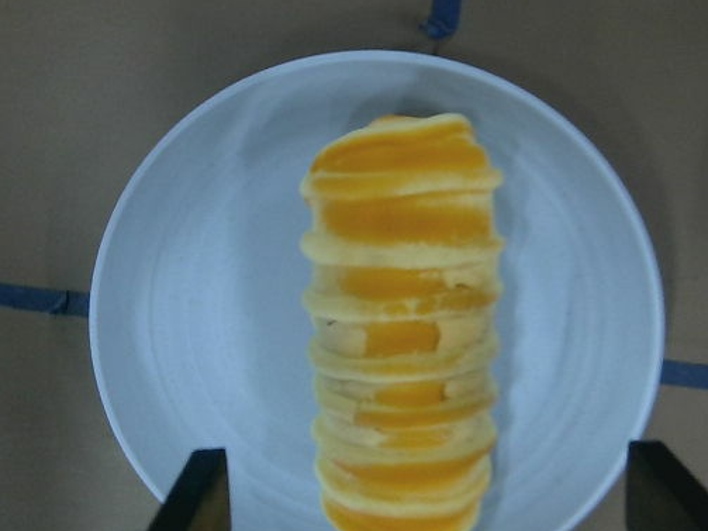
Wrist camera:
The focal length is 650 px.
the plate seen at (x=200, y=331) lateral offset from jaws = 7.9 cm left
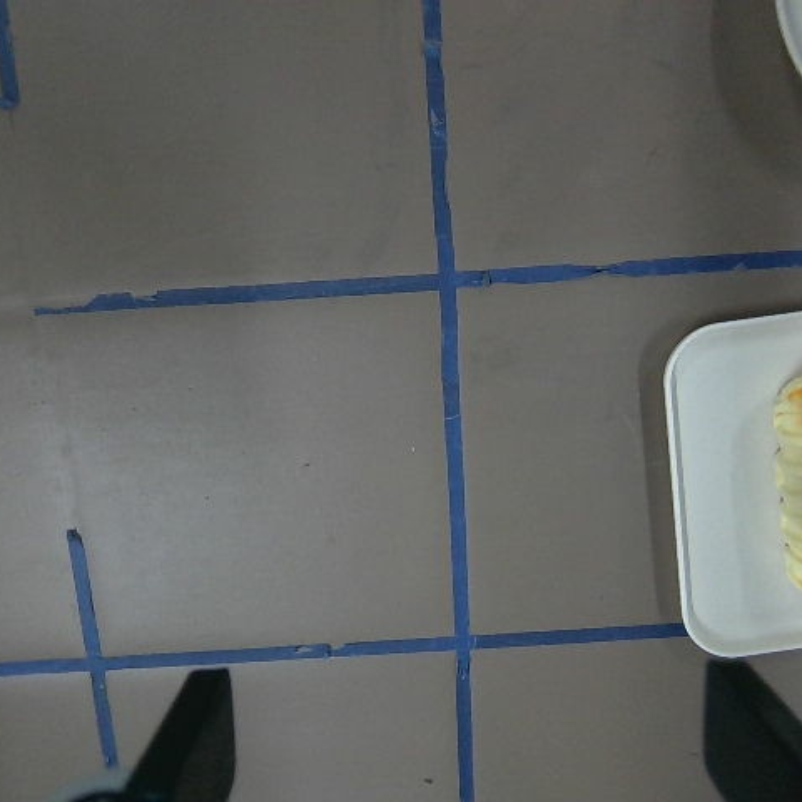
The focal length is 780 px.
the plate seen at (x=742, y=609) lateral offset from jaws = 20.7 cm right
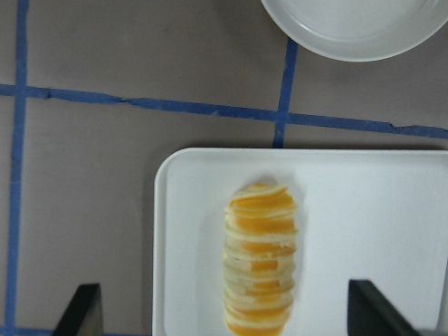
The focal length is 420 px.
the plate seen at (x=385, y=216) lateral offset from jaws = 17.4 cm right
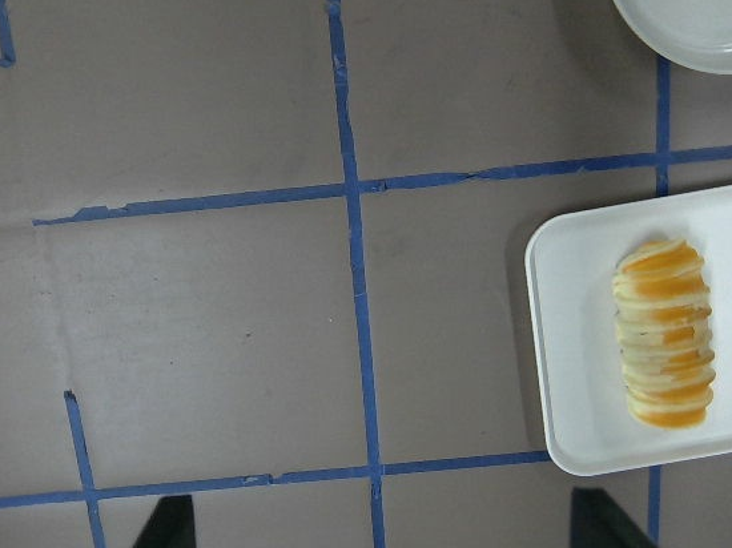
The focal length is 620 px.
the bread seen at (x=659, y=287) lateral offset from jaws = 22.4 cm right
